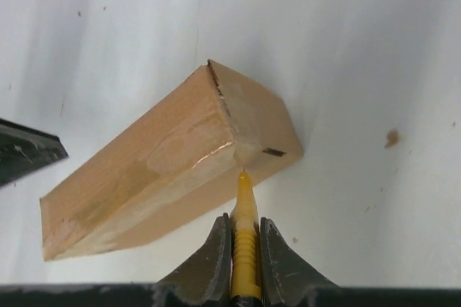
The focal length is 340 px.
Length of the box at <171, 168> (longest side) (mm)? roughly 198 mm
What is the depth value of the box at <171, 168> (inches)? roughly 7.4 in
